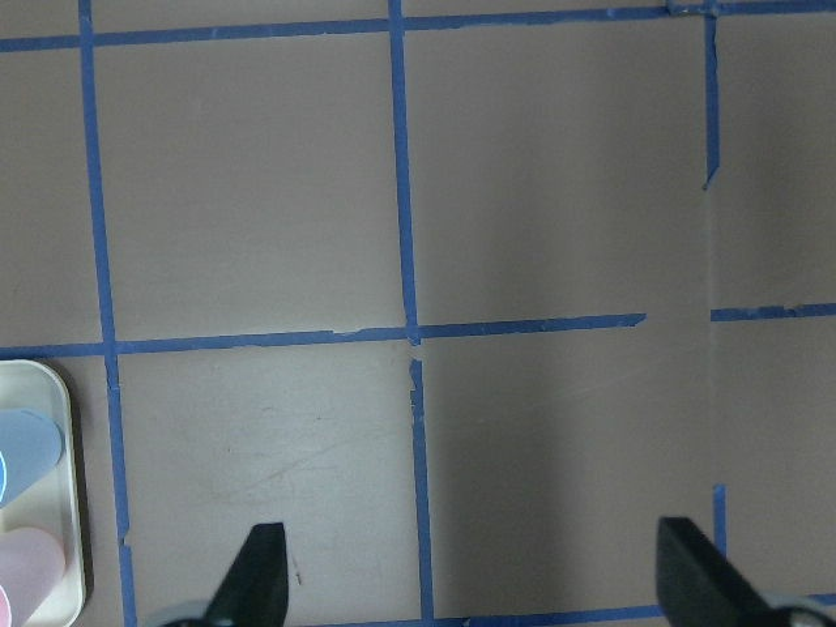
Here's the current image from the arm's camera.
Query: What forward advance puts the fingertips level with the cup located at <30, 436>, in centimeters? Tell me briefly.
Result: Approximately 27.5 cm.
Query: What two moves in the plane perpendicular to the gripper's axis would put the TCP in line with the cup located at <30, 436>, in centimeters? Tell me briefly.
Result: The gripper should go 30.1 cm left and 6.3 cm down.
